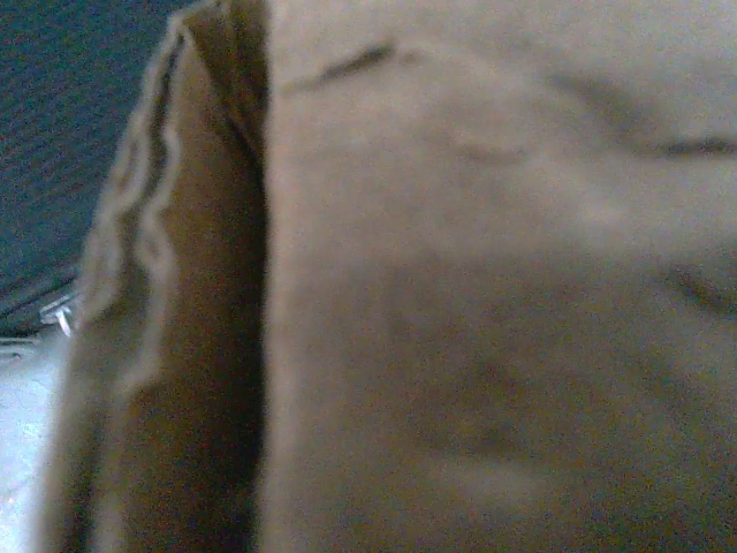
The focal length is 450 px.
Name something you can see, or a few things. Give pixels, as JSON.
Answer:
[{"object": "black rectangular case", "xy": [70, 138]}]

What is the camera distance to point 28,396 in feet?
0.697

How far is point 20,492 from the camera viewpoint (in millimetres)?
208

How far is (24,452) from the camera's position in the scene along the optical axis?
21.1cm

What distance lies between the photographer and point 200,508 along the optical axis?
0.059m
